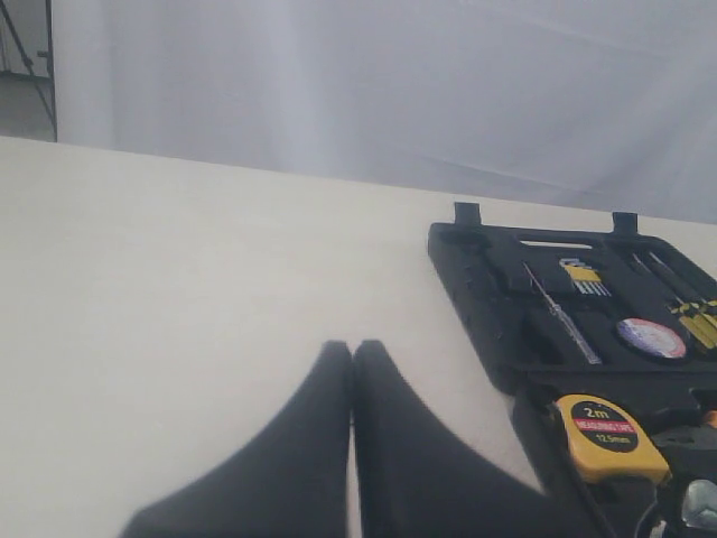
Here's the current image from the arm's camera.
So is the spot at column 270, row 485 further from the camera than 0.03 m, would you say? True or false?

true

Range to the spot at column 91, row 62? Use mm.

833

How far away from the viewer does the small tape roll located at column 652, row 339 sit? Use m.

0.434

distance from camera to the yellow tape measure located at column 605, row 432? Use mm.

325

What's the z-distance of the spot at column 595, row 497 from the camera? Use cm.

30.4

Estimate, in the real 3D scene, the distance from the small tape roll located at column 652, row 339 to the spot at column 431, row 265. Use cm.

19.9

